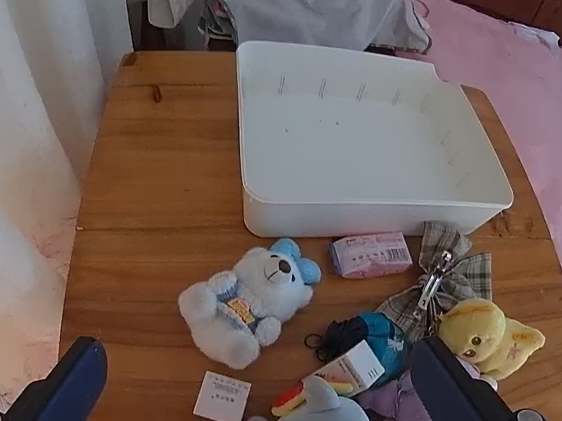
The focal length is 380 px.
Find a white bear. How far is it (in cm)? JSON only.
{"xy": [234, 315], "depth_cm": 29.2}
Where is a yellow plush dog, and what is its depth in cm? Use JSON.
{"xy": [478, 331], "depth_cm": 28.9}
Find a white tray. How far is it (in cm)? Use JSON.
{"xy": [351, 142], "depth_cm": 45.5}
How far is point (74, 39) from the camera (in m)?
0.301
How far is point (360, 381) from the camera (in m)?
0.272
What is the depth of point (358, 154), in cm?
44.7
